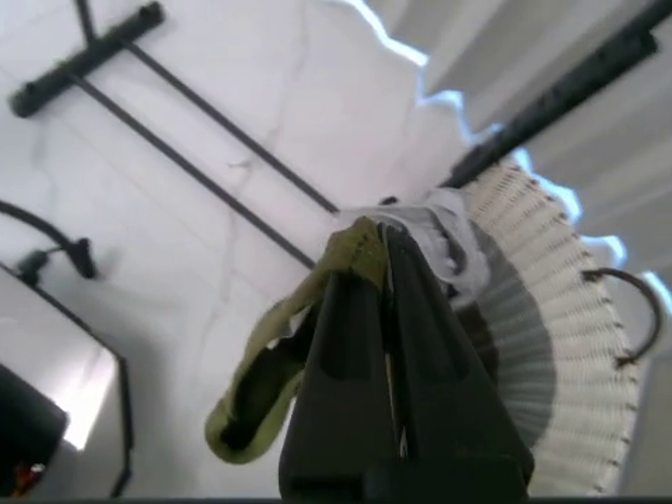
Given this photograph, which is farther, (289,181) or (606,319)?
(289,181)

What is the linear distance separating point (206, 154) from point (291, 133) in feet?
0.713

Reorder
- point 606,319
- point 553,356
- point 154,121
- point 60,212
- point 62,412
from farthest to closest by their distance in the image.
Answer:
1. point 154,121
2. point 60,212
3. point 553,356
4. point 606,319
5. point 62,412

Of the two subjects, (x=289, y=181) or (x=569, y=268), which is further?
(x=289, y=181)

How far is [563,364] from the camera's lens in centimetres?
73.9

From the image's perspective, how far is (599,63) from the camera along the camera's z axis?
0.434 m

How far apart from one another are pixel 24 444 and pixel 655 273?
1.549 m

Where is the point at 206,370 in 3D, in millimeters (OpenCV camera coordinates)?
(-255, 233, 891)

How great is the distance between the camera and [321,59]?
1.214 m

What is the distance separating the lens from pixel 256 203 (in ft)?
3.374

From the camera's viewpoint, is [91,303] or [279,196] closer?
[91,303]

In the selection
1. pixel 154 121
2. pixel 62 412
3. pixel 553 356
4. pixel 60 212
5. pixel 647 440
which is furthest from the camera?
pixel 647 440

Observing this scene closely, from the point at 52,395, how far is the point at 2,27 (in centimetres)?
83.3

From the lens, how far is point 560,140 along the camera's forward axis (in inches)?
47.47

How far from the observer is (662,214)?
116.8cm

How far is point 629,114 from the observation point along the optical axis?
103.8 centimetres

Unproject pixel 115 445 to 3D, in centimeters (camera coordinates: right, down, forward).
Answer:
(-29.3, 25.7, 59.7)

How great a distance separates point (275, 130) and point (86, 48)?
430mm

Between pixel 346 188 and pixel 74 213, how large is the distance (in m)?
0.592

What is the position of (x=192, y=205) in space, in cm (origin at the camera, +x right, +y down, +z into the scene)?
(-31.0, -10.1, 97.8)

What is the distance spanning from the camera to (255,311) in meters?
0.952

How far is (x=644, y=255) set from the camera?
50.50 inches

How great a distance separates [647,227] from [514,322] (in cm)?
67.0
